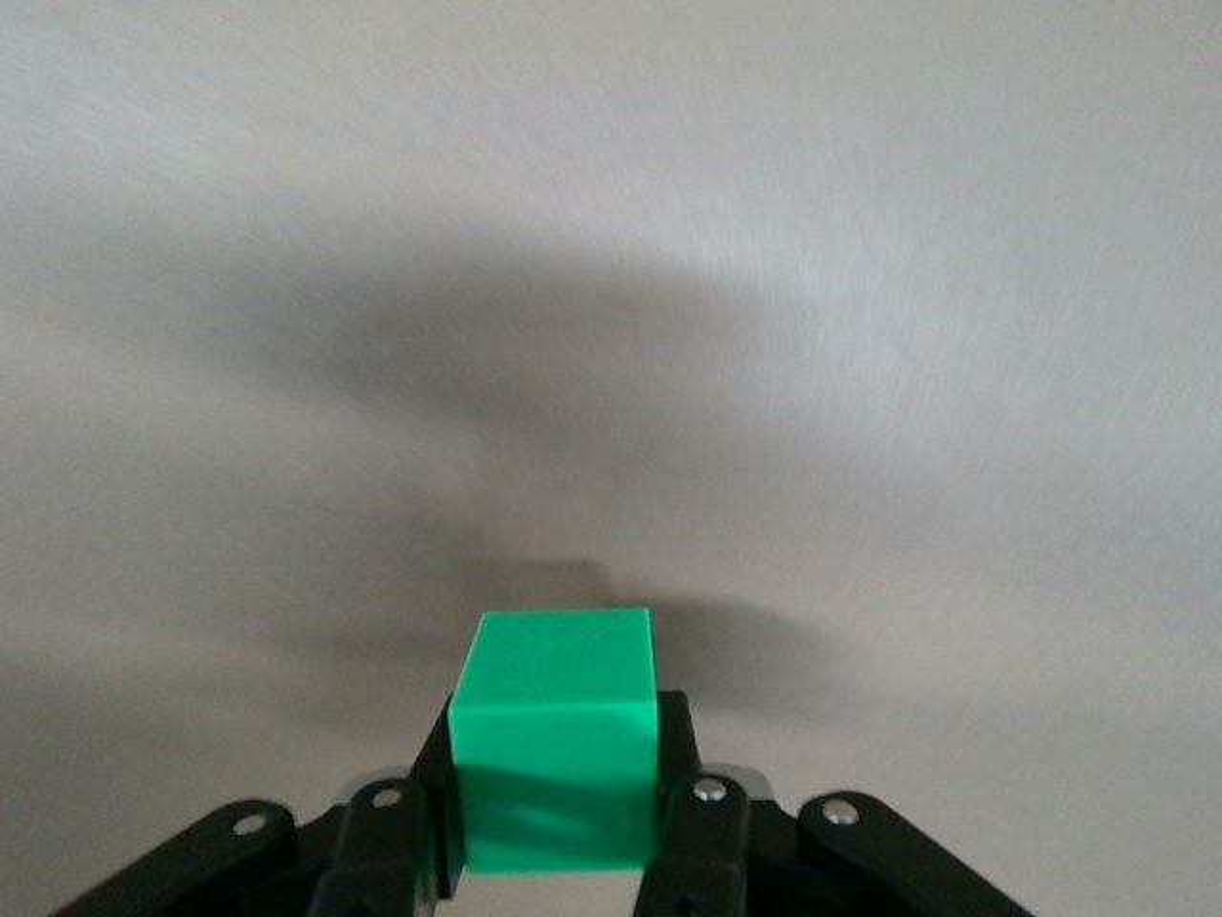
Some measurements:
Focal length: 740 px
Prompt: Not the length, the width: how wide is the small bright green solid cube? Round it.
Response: The real width of the small bright green solid cube is roughly 3 cm.

